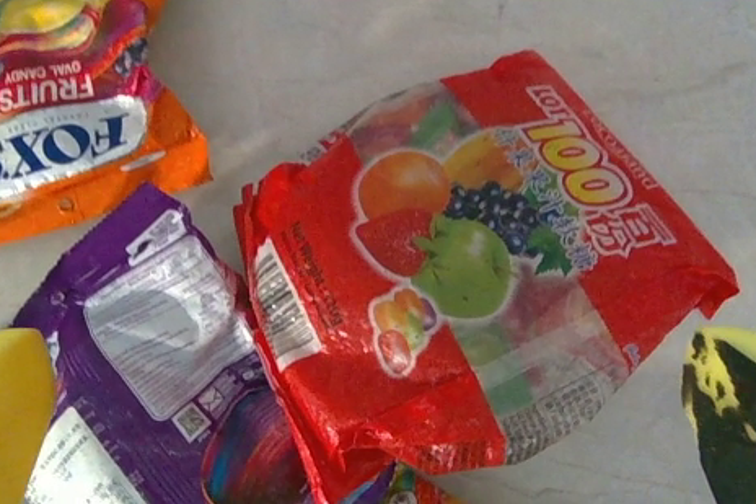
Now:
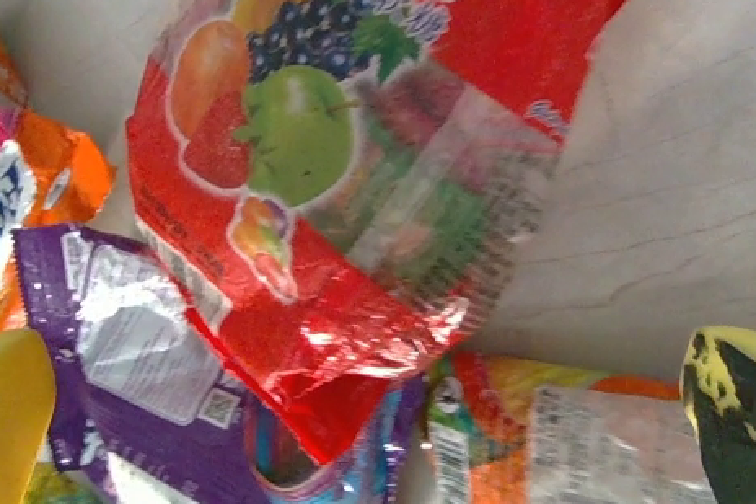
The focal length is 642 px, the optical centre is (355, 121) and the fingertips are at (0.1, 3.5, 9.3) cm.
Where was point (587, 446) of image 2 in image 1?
out of view
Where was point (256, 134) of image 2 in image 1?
[434, 250]
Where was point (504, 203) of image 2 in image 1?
[587, 393]
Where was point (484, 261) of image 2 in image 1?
[559, 422]
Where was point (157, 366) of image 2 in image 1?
[153, 356]
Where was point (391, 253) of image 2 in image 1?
[504, 384]
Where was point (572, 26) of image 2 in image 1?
[667, 315]
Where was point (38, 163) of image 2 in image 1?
[154, 133]
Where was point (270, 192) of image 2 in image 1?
[429, 295]
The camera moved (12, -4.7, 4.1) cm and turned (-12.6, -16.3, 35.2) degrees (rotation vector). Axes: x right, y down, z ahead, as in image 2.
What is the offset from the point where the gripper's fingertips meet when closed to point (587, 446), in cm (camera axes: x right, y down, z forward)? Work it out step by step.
Match in image 1: out of view, so can't triangulate
Depth: about 16.4 cm
Right of the camera = (x - centre x) * depth / focal length = (587 - 355) * 16.4 / 642 = 5.9 cm
Down from the camera = (y - centre y) * depth / focal length = (446 - 121) * 16.4 / 642 = 8.3 cm
From the fingertips = (right, down, depth) - fingertips = (5.9, 8.3, 16.4) - (0.1, 3.5, 9.3) = (5.8, 4.8, 7.1) cm
Between the fingers? no
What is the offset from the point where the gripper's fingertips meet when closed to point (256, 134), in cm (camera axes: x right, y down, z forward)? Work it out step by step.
Match in image 1: (434, 250)
Lens distortion: small
Corrected for the turn = (434, 250) rotated by (12.6, 16.3, -35.2) degrees = (642, -12)
Shift in x = 642 - 256 = 386 px
Pixels from centre = 642 - 355 = 287 px
Depth = (focal length * move right - pixels from centre * move ahead) / shift = (642 * 12 - 287 * 4.1) / 386 = (7704 - 1176.7) / 386 = 6527.3 / 386 = 16.9 cm
Right of the camera = (x - centre x) * depth / focal length = (256 - 355) * 16.9 / 642 = -2.6 cm
Down from the camera = (y - centre y) * depth / focal length = (134 - 121) * 16.9 / 642 = 0.3 cm
From the fingertips = (right, down, depth) - fingertips = (-2.6, 0.3, 16.9) - (0.1, 3.5, 9.3) = (-2.7, -3.2, 7.6) cm
Between the fingers? no
